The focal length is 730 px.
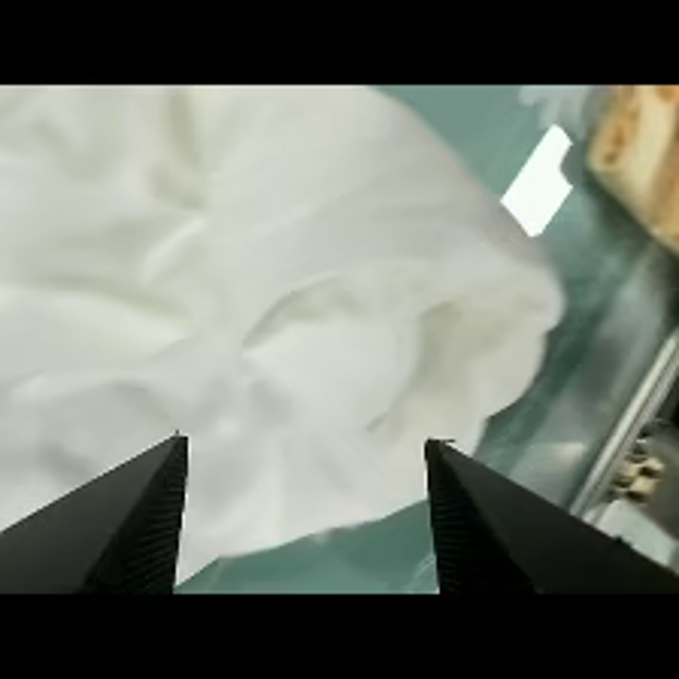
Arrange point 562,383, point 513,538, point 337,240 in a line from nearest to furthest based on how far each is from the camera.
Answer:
point 513,538 < point 337,240 < point 562,383

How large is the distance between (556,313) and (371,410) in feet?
0.482

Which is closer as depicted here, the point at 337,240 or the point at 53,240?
the point at 53,240

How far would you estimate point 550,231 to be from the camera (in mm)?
453

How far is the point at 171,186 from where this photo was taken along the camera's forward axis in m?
0.336

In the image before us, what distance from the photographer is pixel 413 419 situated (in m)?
0.420

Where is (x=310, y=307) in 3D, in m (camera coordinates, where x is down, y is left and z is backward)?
(-0.023, 0.003, -0.379)

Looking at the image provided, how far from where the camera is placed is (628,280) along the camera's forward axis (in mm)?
491

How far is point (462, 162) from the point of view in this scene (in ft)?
1.356

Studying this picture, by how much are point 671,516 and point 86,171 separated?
39.6 centimetres

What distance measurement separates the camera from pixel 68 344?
32.5 cm

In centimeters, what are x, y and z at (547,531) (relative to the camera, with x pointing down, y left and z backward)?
(2.1, -2.7, -8.6)

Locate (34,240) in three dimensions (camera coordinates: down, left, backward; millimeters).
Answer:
(-47, 120, -312)

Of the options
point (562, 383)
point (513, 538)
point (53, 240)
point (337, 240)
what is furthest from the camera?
point (562, 383)

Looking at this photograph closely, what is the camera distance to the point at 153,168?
329 mm

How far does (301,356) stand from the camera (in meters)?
0.380

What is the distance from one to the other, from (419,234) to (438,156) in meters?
0.045

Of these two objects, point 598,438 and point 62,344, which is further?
point 598,438

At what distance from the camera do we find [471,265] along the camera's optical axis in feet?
1.399

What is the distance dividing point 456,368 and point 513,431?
0.065 meters

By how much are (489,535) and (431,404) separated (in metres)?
0.340

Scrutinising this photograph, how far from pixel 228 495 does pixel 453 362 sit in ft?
0.500

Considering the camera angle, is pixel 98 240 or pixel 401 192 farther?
pixel 401 192
